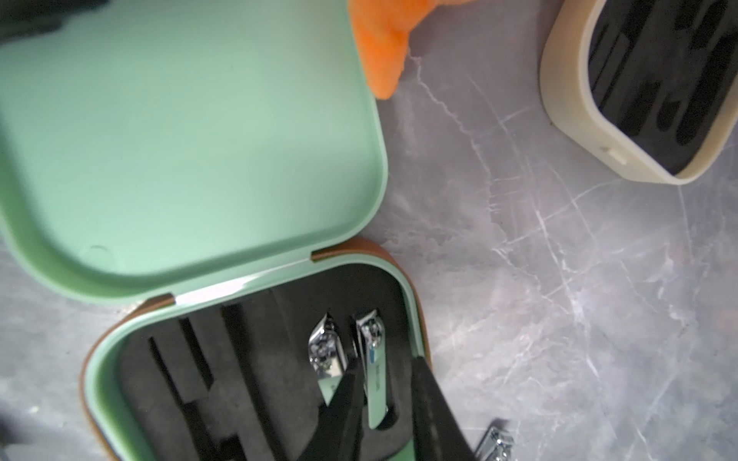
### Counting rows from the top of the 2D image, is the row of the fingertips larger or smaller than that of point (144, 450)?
Smaller.

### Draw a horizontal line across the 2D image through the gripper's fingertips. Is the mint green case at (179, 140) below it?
No.

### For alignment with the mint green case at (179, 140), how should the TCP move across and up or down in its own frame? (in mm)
63mm left and 74mm up.

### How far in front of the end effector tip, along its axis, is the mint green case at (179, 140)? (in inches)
About 0.9in.

